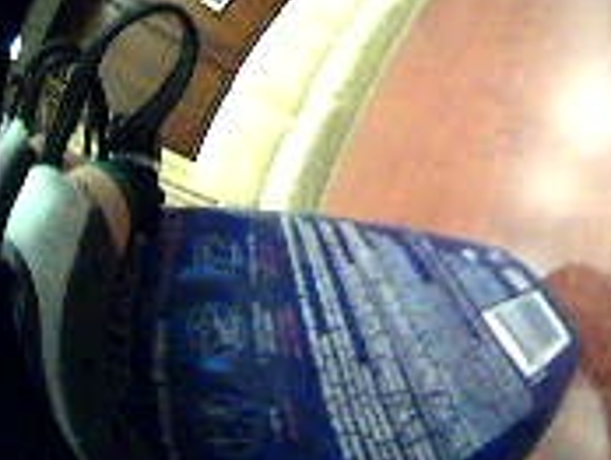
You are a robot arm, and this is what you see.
### closer to camera: the point at x=409, y=205 or the point at x=310, y=149?
The point at x=409, y=205.

### I need to know which is nearer the camera, the point at x=412, y=152 or the point at x=230, y=107.
The point at x=412, y=152.

### In this picture, how far from the camera is the point at x=468, y=40?
Approximately 28.0 cm.

